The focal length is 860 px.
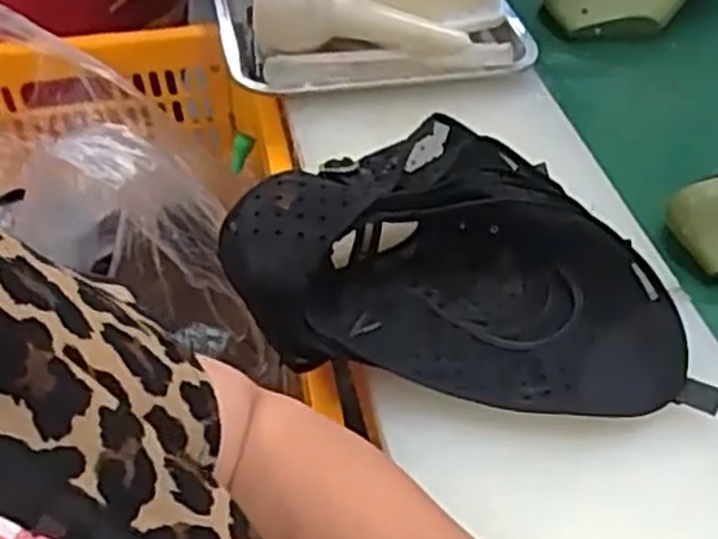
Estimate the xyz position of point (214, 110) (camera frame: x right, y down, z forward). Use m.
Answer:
(-0.164, -0.186, 1.048)

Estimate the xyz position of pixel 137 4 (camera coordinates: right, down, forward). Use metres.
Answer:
(-0.267, -0.329, 1.124)

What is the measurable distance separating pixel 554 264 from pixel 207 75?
554 millimetres

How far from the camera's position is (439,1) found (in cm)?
86.9

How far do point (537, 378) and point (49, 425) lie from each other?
35.9cm

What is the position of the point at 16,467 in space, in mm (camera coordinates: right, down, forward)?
(-90, 53, 245)

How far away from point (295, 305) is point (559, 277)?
0.192m

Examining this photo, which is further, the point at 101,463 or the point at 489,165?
the point at 489,165

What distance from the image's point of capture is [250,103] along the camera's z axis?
3.351 feet

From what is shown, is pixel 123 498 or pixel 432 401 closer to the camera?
pixel 123 498

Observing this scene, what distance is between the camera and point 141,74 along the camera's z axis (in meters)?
1.030

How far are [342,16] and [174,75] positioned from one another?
0.280m

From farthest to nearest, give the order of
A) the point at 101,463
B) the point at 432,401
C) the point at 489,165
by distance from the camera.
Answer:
1. the point at 489,165
2. the point at 432,401
3. the point at 101,463

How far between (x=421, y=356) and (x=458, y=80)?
0.370 metres

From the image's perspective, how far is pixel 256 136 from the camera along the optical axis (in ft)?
3.421

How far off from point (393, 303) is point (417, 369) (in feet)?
0.199

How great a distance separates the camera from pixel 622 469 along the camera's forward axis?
514 mm

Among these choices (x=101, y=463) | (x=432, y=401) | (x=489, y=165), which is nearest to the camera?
(x=101, y=463)

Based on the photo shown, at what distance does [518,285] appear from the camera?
2.009 ft

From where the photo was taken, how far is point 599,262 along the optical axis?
610 mm

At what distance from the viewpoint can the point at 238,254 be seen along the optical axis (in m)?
0.564

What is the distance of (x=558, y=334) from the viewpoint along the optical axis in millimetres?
573
